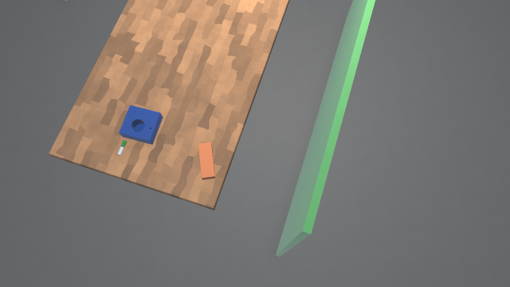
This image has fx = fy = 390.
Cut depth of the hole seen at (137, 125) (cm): 3.2 centimeters
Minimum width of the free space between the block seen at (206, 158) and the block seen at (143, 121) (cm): 13.1 centimeters
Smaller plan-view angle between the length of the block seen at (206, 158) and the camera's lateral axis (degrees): 82°
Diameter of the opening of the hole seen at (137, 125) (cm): 3.9 centimeters
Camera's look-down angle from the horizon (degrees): 71°
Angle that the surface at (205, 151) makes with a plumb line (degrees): 90°
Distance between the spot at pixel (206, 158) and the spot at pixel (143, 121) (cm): 21.7 centimeters
